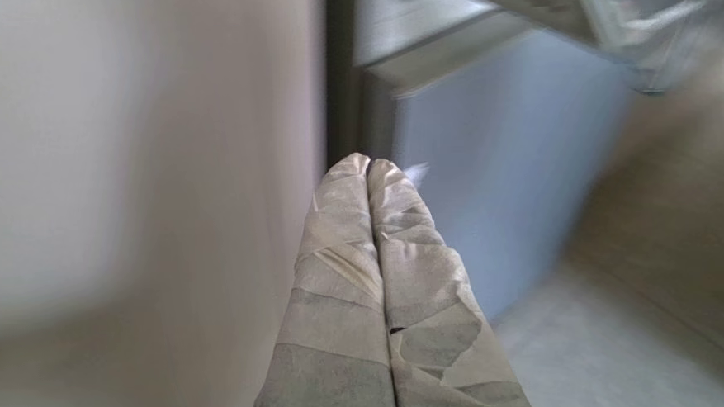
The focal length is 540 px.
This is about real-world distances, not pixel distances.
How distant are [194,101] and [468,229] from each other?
1.545 feet

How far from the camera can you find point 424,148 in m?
0.558

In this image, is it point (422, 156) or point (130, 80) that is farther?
point (422, 156)

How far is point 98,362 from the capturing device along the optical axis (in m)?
0.520

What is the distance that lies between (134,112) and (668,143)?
5.812 feet

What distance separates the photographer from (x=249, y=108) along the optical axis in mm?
473

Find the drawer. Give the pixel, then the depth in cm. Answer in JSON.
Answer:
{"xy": [616, 26], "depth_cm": 39.8}

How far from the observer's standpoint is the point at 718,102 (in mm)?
1913

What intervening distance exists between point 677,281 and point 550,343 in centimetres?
40.5

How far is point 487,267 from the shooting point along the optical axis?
959 mm

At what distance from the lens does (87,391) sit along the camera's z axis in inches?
20.97

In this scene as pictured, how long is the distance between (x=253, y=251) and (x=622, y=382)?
3.113 feet

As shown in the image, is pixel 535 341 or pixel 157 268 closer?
pixel 157 268

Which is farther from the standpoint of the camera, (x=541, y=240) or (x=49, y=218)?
(x=541, y=240)

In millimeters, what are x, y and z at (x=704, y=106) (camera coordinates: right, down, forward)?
(1145, -327, 1903)

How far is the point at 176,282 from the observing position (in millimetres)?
535

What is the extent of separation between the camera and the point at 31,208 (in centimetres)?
37.4

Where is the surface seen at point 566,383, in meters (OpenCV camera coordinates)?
(0.430, 0.381, 1.175)
